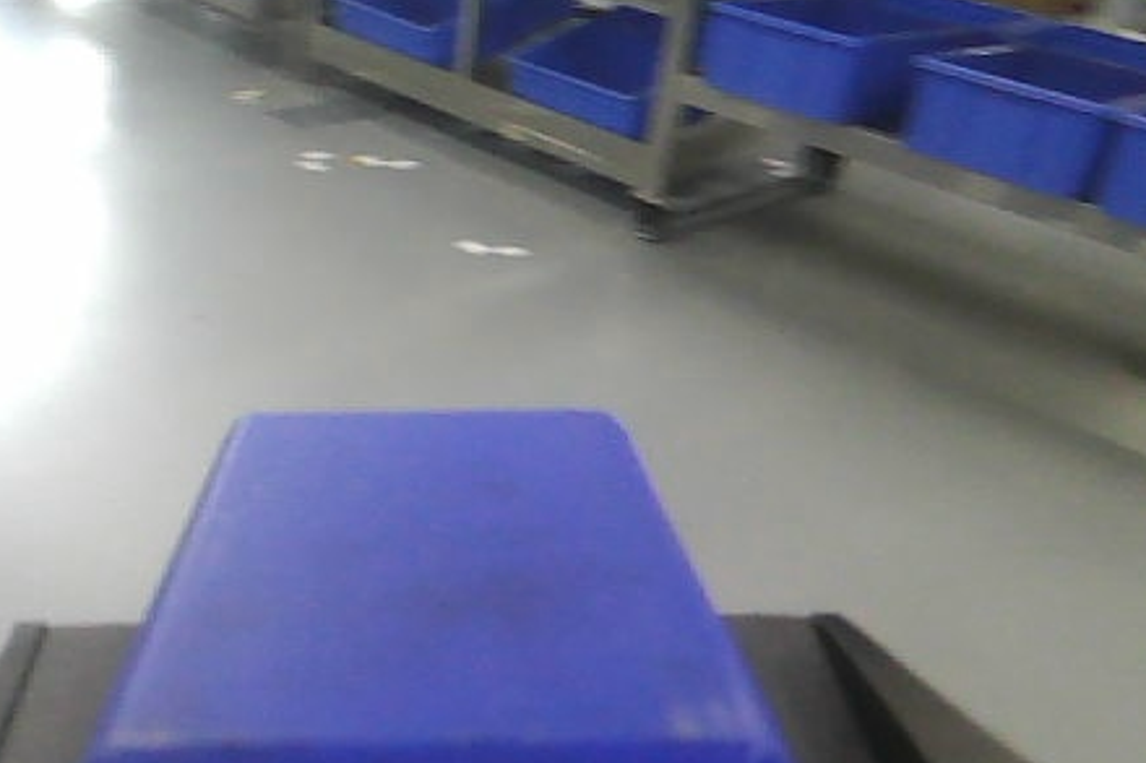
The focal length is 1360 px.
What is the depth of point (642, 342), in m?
2.418
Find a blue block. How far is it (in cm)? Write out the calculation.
Location: (438, 756)
Edge pixels: (105, 717), (772, 717)
Apparent size = 772 - 105 = 667 px
True size: about 4.0 cm
Depth = focal length * true size / apparent size = 1360 * 4.0 / 667 = 8.2 cm
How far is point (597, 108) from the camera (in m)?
3.143
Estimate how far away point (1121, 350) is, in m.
2.531
